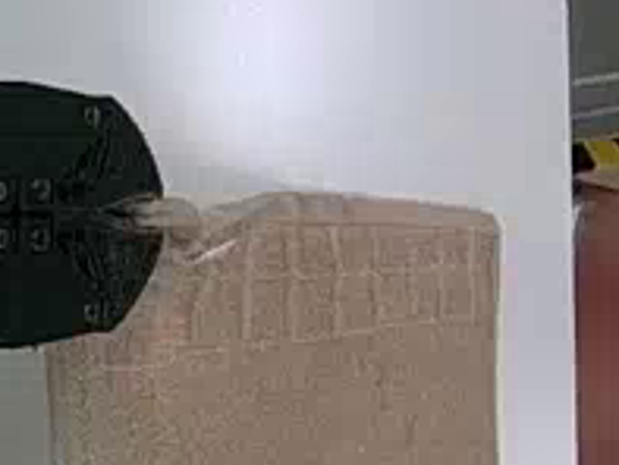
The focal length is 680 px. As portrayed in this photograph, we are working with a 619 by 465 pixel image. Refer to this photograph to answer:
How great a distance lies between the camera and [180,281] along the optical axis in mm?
290

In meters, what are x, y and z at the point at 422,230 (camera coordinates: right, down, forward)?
(0.068, -0.001, 0.399)

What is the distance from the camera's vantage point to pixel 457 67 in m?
0.436

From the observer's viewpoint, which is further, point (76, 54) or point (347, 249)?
point (347, 249)

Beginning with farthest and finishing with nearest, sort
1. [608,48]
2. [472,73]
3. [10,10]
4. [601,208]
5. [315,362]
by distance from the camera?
[601,208] > [608,48] > [472,73] > [315,362] > [10,10]

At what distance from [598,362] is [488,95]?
2337 millimetres

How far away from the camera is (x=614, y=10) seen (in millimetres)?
1981

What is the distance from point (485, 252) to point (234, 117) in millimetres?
209

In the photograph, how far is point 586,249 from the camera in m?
2.474

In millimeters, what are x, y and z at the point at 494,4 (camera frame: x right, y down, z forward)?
(133, -164, 472)

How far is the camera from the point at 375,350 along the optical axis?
0.369m

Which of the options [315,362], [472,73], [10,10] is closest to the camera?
[10,10]

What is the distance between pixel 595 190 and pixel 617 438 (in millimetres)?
986

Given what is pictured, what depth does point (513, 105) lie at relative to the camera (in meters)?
0.483

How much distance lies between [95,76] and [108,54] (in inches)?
0.43

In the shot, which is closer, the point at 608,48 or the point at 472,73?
the point at 472,73

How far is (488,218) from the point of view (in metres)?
0.450

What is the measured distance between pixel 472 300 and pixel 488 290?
0.065 ft

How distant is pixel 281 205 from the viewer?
1.077 feet

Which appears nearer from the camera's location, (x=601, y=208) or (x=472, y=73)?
(x=472, y=73)

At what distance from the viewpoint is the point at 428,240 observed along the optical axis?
1.322 feet

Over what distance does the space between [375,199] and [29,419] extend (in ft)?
0.651

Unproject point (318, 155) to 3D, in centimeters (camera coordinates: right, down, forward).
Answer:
(0.6, -3.9, 34.9)
